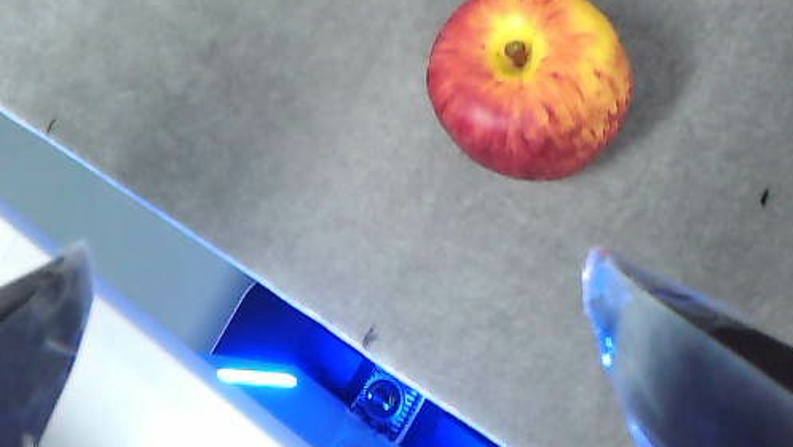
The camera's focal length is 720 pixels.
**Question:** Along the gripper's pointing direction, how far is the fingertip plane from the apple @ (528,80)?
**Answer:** 121 mm.

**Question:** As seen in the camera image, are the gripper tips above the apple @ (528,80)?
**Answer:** No.

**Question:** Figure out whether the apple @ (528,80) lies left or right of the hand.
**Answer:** Right.

